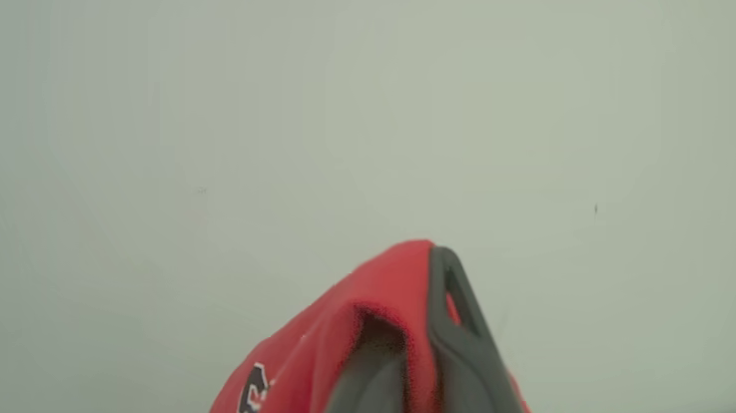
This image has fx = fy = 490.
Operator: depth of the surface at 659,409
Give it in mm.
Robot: 493 mm
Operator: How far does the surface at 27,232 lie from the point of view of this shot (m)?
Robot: 0.342 m
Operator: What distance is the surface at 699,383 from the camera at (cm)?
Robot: 55.6 cm
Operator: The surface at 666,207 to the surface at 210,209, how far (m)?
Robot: 0.416 m
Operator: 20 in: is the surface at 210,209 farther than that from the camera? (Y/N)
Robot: N
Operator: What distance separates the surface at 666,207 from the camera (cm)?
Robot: 46.3 cm
